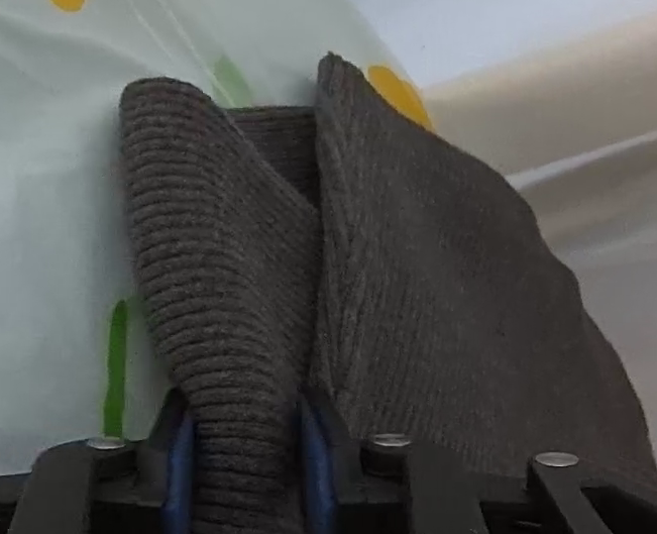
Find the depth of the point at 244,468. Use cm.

13.4 cm

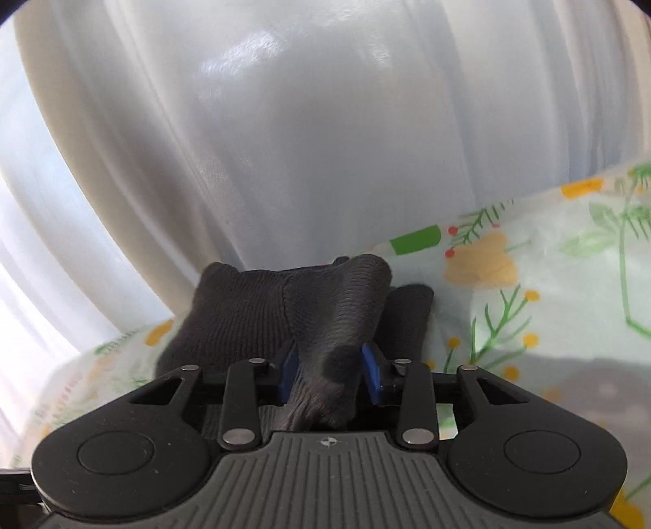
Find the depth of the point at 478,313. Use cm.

18.1 cm

